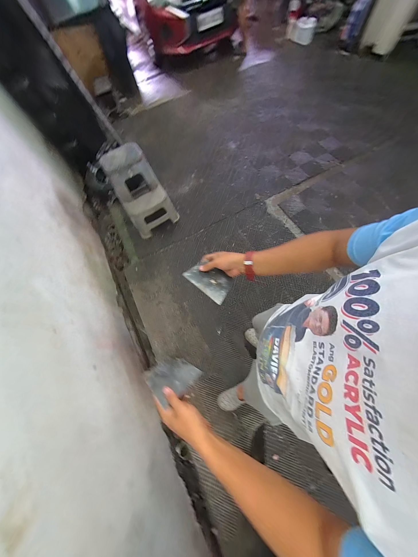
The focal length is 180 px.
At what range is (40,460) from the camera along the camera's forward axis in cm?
56.5

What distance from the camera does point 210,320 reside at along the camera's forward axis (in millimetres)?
1507

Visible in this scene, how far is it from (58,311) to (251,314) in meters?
1.272

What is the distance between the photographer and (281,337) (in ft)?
1.321

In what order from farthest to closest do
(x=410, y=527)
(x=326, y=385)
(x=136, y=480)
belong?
(x=136, y=480) → (x=326, y=385) → (x=410, y=527)

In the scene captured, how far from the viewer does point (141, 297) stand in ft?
5.267

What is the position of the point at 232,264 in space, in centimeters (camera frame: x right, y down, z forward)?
(6.8, -3.9, 51.8)

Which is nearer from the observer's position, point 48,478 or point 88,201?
point 48,478

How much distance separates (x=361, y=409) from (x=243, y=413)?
1.349 m

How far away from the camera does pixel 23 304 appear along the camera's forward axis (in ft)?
2.435

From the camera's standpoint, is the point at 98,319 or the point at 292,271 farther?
the point at 98,319

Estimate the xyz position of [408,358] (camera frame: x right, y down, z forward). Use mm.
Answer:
(199, 80, 182)

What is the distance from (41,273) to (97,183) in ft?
5.185

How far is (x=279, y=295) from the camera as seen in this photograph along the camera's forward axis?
156.3 centimetres

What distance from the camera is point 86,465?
0.683 metres

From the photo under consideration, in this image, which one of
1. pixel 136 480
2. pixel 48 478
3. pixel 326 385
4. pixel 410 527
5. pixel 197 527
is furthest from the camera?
pixel 197 527

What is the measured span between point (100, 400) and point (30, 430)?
0.332 m

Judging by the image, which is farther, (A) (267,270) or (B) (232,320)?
(B) (232,320)

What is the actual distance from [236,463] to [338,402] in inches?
10.35

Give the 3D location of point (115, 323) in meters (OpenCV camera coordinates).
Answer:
(-0.710, 0.345, 1.386)

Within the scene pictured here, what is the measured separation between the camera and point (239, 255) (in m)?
0.520

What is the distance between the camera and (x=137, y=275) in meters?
1.704

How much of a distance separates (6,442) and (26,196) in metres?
1.257
